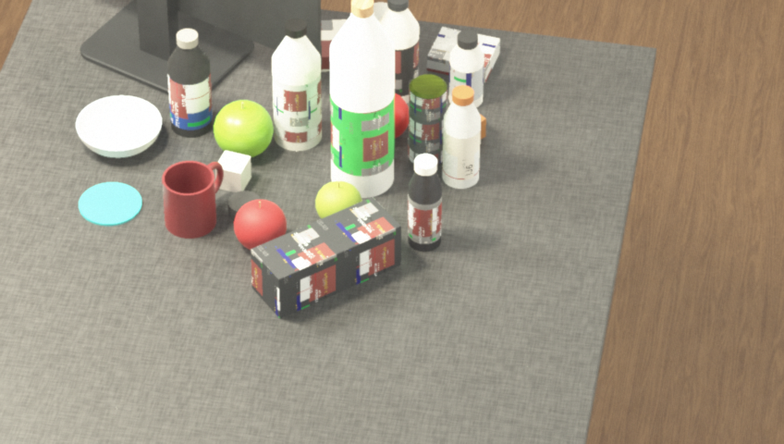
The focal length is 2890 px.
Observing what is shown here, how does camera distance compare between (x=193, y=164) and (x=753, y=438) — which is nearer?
(x=193, y=164)

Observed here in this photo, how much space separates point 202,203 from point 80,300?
215mm

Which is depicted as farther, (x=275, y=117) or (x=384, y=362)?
(x=275, y=117)

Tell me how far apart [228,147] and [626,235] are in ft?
4.474

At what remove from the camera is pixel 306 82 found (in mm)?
4047

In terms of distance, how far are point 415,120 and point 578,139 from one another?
0.257 metres

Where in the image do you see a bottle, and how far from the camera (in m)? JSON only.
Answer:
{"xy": [297, 90], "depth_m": 4.052}

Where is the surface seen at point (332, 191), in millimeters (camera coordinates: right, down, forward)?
(-82, -41, 3973)

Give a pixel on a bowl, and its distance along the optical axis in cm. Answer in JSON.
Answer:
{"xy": [118, 126], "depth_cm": 415.9}

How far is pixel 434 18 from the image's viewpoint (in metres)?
5.736

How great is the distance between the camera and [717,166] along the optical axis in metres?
5.409

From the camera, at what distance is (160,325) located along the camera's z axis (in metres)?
3.859

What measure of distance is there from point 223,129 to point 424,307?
415 mm

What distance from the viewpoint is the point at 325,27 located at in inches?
169.03

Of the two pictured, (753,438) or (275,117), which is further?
(753,438)

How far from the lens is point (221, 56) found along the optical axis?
4.269 metres

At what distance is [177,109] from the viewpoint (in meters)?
4.118

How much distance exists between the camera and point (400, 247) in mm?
3926

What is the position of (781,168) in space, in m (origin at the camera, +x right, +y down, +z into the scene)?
(0.728, -0.099, 5.404)
